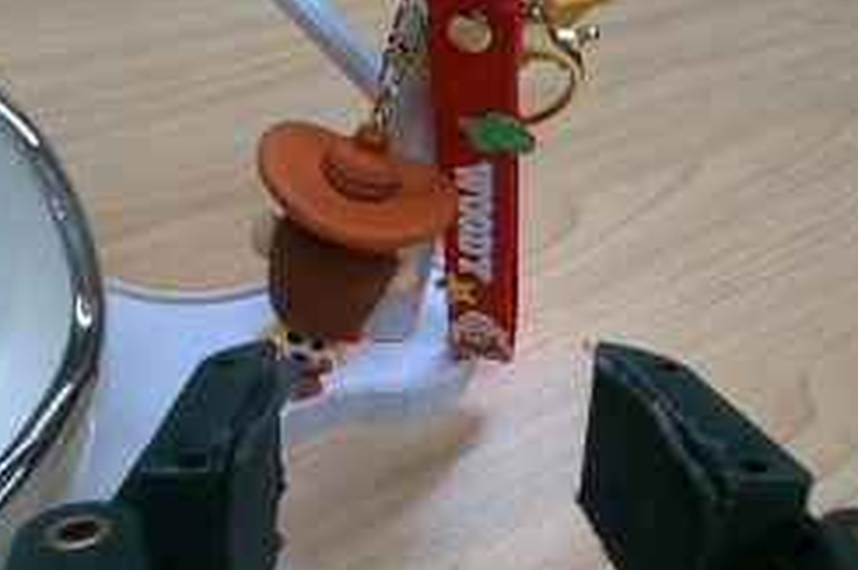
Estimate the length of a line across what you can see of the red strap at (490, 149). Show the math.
Actual size ≈ 1.9 cm
Edge pixels: (439, 153), (530, 146)
Size in the image = √((530 − 439)² + (153 − 146)²) = 91 px
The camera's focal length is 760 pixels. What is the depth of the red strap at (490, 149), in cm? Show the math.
Depth = focal length × actual size / size in the image = 760 × 1.9 / 91 = 15.9 cm
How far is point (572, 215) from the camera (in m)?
0.278
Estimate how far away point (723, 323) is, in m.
0.252
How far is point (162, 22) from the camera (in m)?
0.328
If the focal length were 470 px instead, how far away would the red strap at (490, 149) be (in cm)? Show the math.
Depth = focal length × actual size / size in the image = 470 × 1.9 / 91 = 9.8 cm
